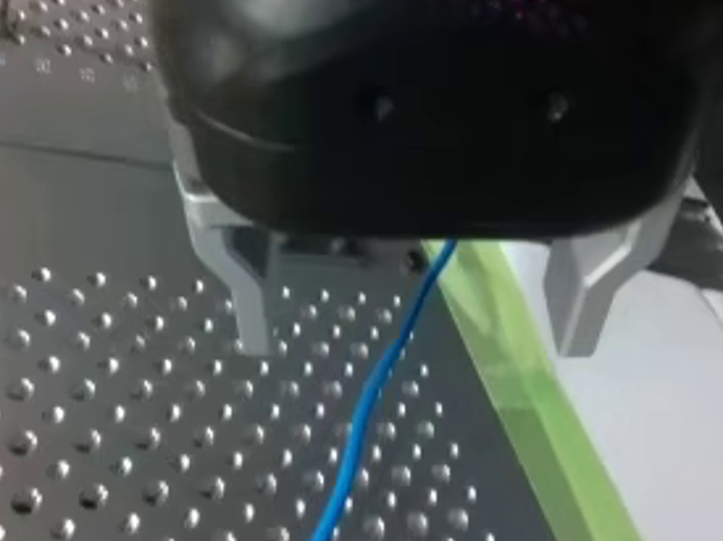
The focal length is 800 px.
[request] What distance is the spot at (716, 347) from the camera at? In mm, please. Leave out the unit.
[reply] 501
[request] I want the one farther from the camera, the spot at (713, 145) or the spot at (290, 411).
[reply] spot at (713, 145)
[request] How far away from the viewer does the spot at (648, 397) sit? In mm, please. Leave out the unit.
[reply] 431
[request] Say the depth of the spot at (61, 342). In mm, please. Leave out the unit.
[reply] 285
